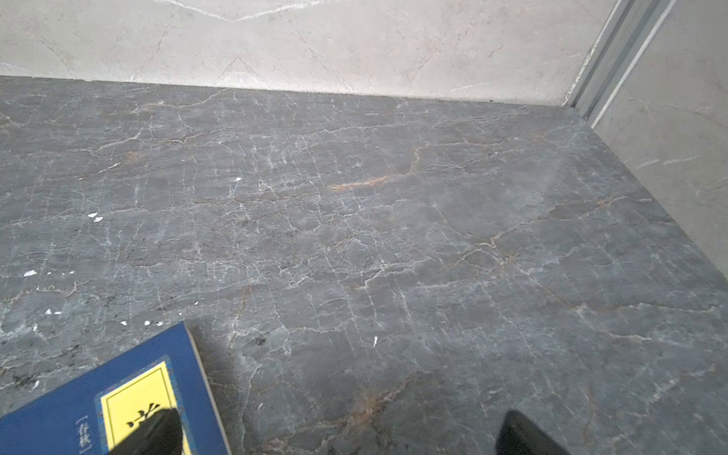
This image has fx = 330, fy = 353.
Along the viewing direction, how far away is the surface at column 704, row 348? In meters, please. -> 0.21 m.
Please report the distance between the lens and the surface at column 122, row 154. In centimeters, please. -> 28 cm.
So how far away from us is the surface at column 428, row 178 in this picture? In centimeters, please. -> 30 cm.
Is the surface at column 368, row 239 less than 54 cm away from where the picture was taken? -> Yes.
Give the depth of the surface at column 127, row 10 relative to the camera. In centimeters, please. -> 36 cm.
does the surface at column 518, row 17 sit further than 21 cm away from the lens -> Yes.
